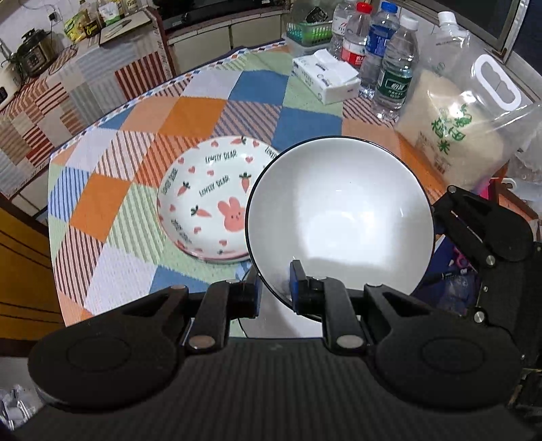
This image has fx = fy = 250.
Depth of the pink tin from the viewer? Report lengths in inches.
not in the image

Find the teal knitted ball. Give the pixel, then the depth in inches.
not in the image

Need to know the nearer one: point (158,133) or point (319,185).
point (319,185)

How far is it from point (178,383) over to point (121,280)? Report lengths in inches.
14.9 in

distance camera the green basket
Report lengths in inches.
19.4 in

